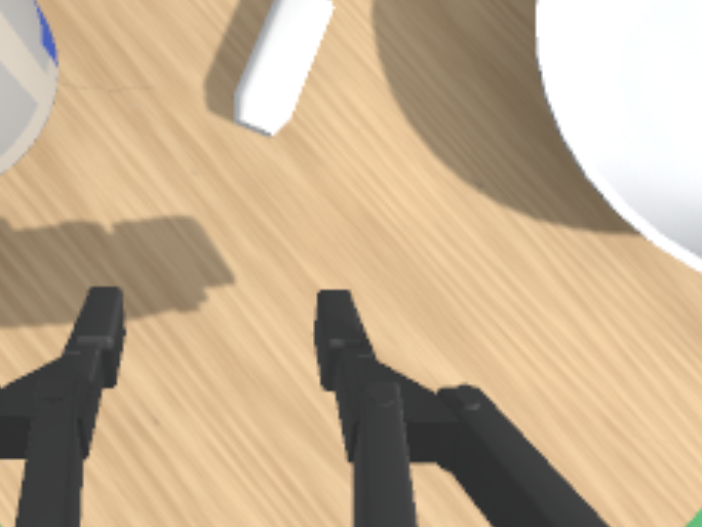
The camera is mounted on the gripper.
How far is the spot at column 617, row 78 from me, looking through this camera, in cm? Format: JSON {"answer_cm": 18.8}
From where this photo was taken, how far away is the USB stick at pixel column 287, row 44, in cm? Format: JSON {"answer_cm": 16.3}
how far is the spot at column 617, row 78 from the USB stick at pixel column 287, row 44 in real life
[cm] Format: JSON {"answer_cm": 9.1}
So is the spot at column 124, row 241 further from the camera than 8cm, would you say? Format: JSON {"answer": true}
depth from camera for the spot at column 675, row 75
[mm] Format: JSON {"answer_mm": 192}
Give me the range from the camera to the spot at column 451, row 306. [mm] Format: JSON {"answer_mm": 179}
